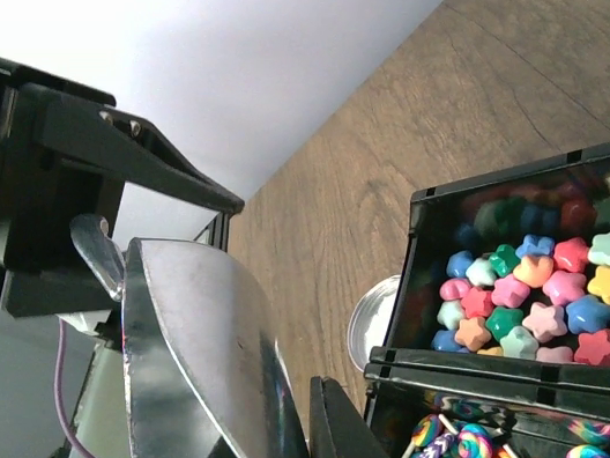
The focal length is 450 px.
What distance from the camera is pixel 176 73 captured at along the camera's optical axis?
683mm

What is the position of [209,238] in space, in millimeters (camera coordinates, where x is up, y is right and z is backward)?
(-18, -176, -827)

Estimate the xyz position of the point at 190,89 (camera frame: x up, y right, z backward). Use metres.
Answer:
(0.217, -0.179, -0.701)

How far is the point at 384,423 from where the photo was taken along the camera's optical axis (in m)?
0.295

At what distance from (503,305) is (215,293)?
0.255m

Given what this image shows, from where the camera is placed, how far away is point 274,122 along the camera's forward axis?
75.0 cm

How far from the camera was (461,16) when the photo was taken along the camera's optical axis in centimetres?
53.6

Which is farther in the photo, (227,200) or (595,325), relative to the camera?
(595,325)

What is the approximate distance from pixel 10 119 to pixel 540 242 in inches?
11.51

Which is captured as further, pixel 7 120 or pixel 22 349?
pixel 22 349

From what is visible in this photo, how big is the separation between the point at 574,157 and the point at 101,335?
0.501 m

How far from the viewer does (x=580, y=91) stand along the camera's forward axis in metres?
0.351

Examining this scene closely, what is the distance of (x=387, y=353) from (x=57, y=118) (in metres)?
0.204

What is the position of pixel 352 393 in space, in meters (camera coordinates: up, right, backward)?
(-0.138, 0.040, -0.374)

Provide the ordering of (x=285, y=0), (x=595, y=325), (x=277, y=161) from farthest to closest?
(x=277, y=161) → (x=285, y=0) → (x=595, y=325)

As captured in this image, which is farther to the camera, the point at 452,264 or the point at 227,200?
the point at 452,264

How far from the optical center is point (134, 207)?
843mm

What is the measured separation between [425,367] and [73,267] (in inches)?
7.02

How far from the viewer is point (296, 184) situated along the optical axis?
0.658 m

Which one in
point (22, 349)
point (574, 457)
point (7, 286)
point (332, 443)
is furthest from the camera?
point (22, 349)

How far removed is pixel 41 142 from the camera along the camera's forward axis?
0.161 meters

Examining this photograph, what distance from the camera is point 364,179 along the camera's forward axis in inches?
20.56

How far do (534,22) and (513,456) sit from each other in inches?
15.03
